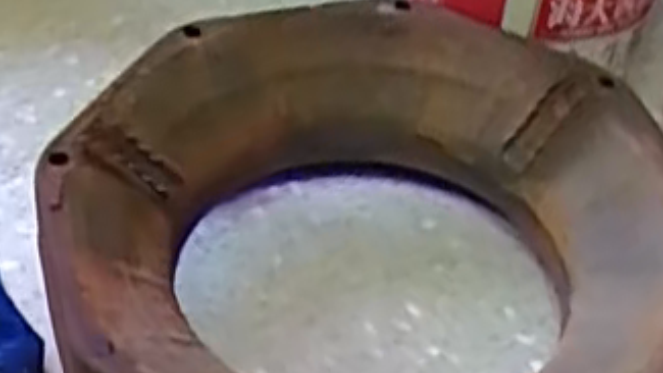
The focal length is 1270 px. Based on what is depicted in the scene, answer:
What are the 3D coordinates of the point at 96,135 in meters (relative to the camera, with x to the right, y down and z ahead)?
(-0.084, -0.018, 0.453)

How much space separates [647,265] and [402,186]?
0.479 ft

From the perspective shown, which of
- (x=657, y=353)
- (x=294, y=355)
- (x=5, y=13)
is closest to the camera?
(x=657, y=353)

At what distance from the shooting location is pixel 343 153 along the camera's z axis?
0.558 m

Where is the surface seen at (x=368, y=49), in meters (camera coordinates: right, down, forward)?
(0.015, -0.058, 0.542)

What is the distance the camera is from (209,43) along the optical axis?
50.5cm

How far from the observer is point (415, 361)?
50.3 cm

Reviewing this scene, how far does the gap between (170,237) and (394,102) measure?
117mm

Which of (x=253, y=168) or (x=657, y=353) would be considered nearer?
(x=657, y=353)

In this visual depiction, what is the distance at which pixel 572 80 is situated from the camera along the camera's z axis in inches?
20.35

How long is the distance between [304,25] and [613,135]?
132 millimetres

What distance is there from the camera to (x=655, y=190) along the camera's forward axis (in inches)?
18.66

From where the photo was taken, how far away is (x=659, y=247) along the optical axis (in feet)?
1.519

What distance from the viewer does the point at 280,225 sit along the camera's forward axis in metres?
0.554

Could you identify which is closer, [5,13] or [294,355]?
[294,355]

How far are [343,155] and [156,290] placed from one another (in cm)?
14.1

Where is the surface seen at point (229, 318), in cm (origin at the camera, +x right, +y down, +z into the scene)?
(-4.1, 5.4, 51.1)

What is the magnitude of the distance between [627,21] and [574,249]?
11.8 cm

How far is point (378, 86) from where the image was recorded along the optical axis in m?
0.530

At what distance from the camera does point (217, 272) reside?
0.534 metres

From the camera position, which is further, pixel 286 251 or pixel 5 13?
pixel 5 13

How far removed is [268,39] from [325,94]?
36 mm

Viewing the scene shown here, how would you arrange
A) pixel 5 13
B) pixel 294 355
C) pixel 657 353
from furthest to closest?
pixel 5 13, pixel 294 355, pixel 657 353
